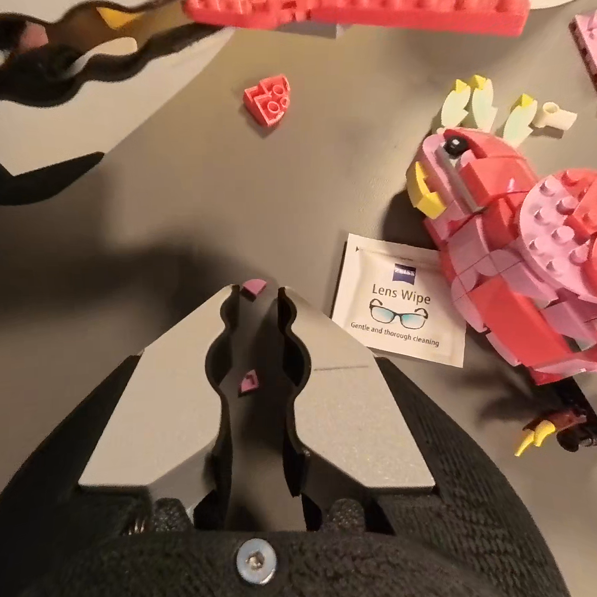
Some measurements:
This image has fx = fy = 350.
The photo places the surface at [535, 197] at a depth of 13 centimeters.
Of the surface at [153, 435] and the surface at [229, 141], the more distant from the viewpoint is the surface at [229, 141].
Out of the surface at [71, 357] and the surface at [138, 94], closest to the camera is the surface at [138, 94].
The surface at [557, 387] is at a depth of 14 centimeters.
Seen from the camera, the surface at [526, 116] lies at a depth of 17 centimeters.
